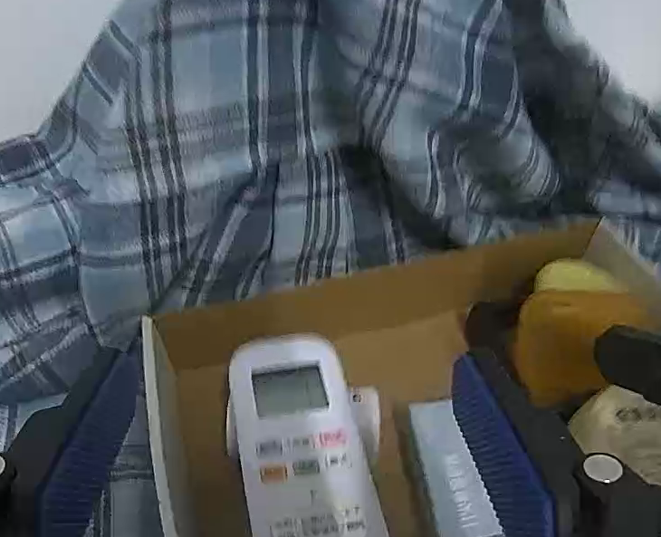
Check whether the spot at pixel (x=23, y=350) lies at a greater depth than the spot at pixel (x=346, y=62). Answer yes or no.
yes

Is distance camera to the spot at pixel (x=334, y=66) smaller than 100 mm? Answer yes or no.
no

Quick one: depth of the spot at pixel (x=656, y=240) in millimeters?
287

